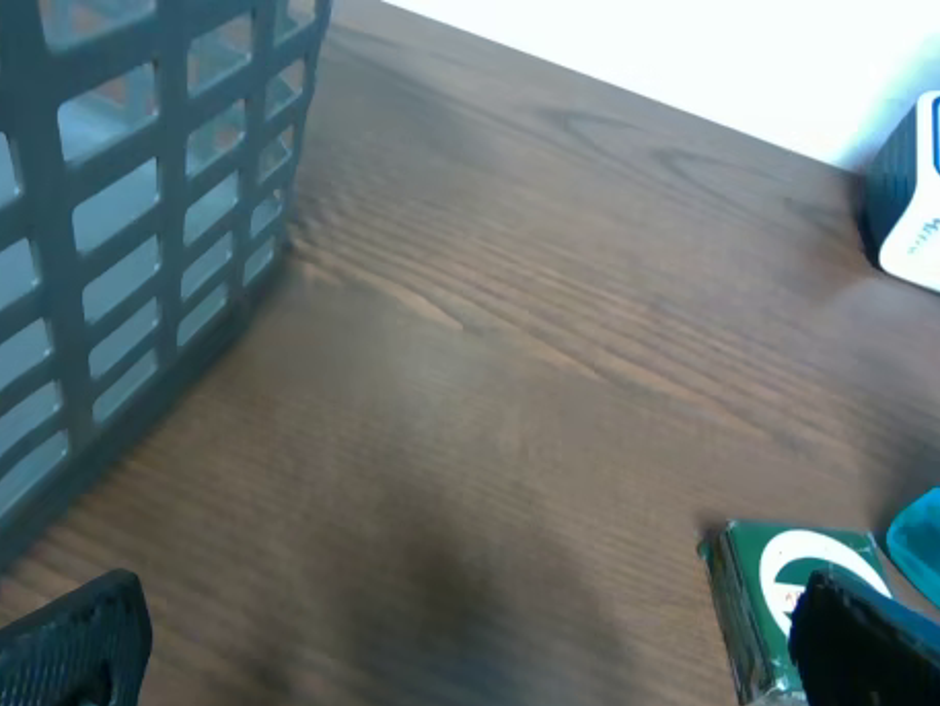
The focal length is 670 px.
The left/right gap between the gripper fingers and the basket located at [54, 140] measures 2.9 inches to the left.
The range from the camera to the basket located at [54, 140] is 4.7 inches.
In the end effector frame, the vertical misalignment between the approach axis and the basket located at [54, 140] is 2.3 inches up.
